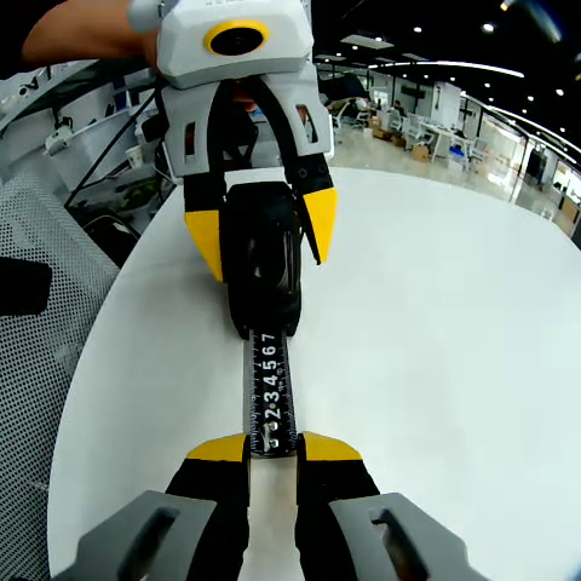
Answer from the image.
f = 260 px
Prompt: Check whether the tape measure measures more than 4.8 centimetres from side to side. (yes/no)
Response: No.

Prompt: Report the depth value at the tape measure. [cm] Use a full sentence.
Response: The tape measure has a depth from the camera of 12.4 centimetres.

